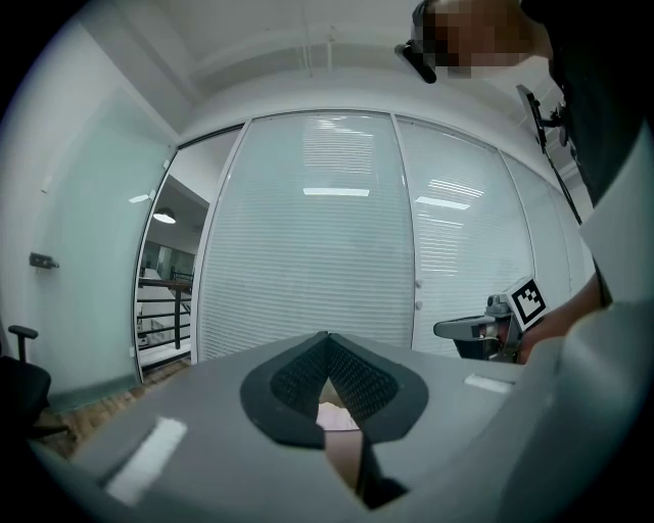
<question>i need the depth for pixel 265,151
A. 0.885 metres B. 1.452 metres</question>
<answer>A. 0.885 metres</answer>
<question>i need the depth for pixel 238,180
A. 0.414 metres B. 0.201 metres C. 0.098 metres D. 0.851 metres</question>
<answer>D. 0.851 metres</answer>
<question>i need the depth for pixel 352,179
A. 1.320 metres B. 2.151 metres C. 0.810 metres</question>
<answer>C. 0.810 metres</answer>
<question>i need the depth for pixel 267,337
A. 1.133 metres B. 0.678 metres C. 0.406 metres D. 1.893 metres</question>
<answer>B. 0.678 metres</answer>
